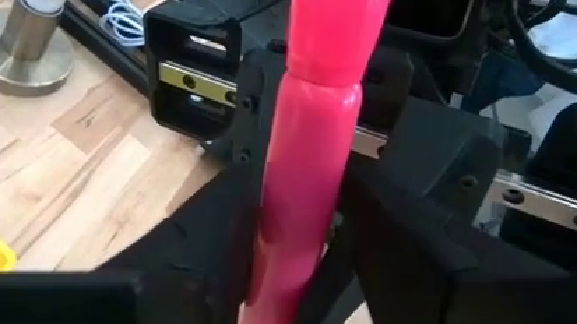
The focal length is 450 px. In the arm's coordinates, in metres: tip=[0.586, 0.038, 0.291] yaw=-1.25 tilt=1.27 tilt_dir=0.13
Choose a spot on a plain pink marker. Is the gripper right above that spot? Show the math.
Plain pink marker: pixel (319, 115)
Spot straight below the gripper: below the image
Offset right in the image: about -0.014 m
Offset up in the image: about -0.007 m, ignoring height (the point only appears above the landing spot because of the viewpoint)
Image right, in the arm's axes = (cos(yaw), sin(yaw)) = (cos(-1.25), sin(-1.25)) = (0.315, -0.949)
Image up, in the arm's axes = (-sin(yaw), cos(yaw)) = (0.949, 0.315)
Move = offset right * image right + offset up * image up = -0.014 * (0.315, -0.949) + (-0.007) * (0.949, 0.315) = (-0.011, 0.011) m
Target = tip + move = (0.586, 0.038) + (-0.011, 0.011) = (0.575, 0.049) m
Distance to move = sqrt((-0.011)^2 + 0.011^2) = 0.016 m
Lined up (within 0.02 m)? 0.016 < 0.02, so yes
